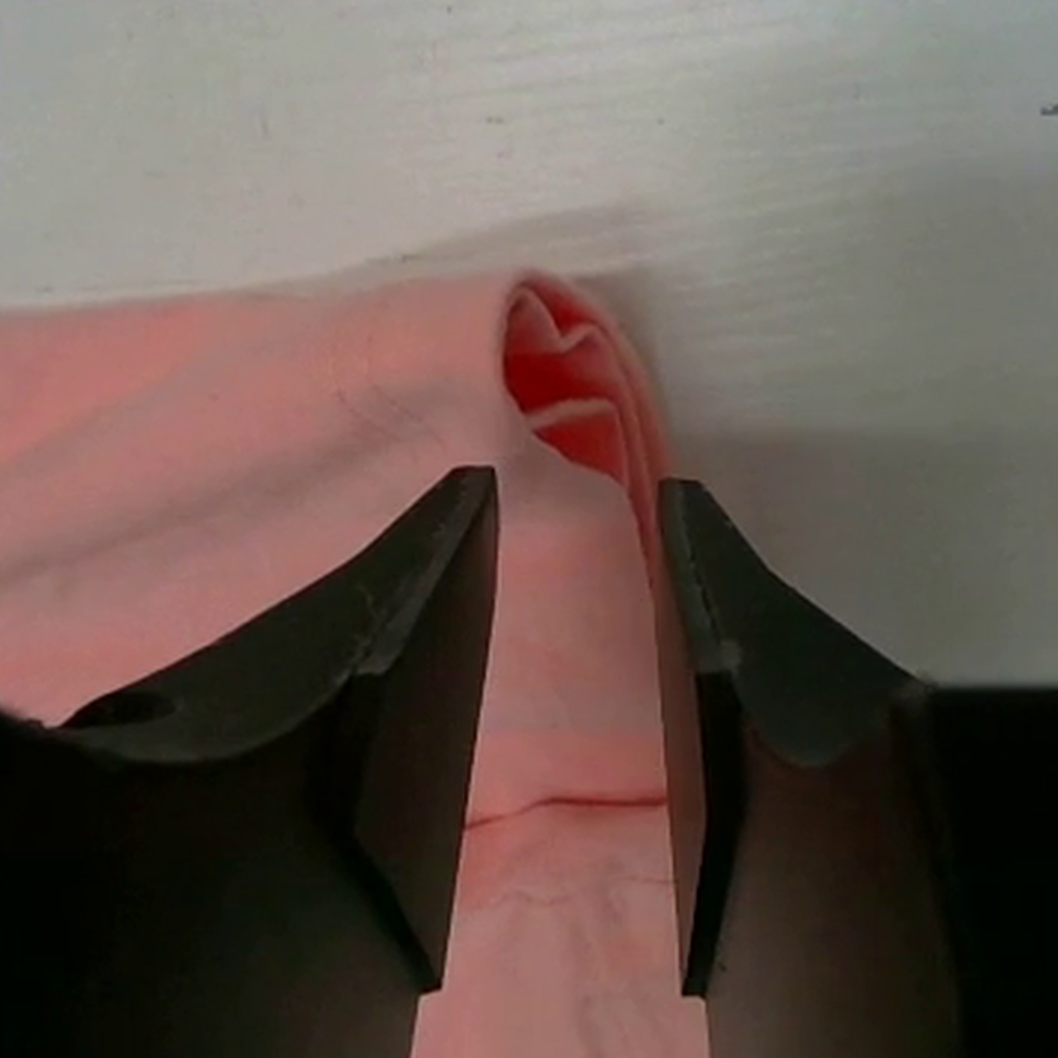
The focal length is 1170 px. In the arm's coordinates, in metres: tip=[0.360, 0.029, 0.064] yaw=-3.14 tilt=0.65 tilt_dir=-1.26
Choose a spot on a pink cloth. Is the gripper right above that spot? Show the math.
Pink cloth: pixel (10, 508)
Where the gripper would land: (643, 407)
Error right in the image: about -0.125 m
Error up in the image: about -0.030 m
Image right, in the arm's axes = (cos(yaw), sin(yaw)) = (cos(-3.14), sin(-3.14)) = (-1.000, -0.002)
Image up, in the arm's axes = (-sin(yaw), cos(yaw)) = (0.002, -1.000)
Move = error right * image right + error up * image up = -0.125 * (-1.000, -0.002) + (-0.030) * (0.002, -1.000) = (0.125, 0.030) m
Goal = tip + move = (0.360, 0.029) + (0.125, 0.030) = (0.485, 0.059) m
Distance to move = sqrt(0.125^2 + 0.030^2) = 0.129 m
Lined up (within 0.02 m)? 0.129 >= 0.02, so no
